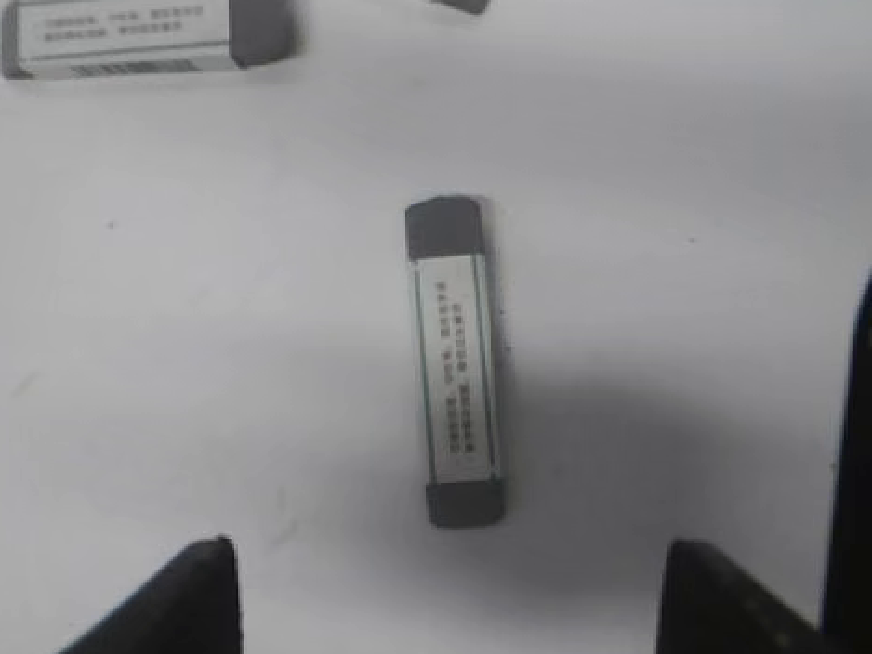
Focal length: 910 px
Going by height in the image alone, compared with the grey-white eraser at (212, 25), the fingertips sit lower.
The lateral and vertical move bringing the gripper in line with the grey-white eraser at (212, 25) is 4.7 centimetres left and 7.0 centimetres up.
